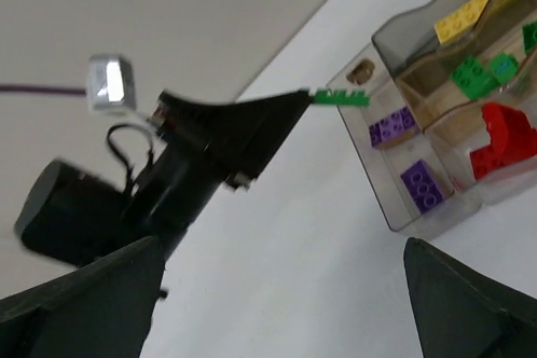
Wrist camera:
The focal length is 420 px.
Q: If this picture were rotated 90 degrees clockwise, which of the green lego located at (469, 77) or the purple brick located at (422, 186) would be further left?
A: The purple brick.
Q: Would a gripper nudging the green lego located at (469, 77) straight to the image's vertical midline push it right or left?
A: Left.
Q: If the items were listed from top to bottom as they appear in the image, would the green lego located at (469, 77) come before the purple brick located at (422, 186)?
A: Yes.
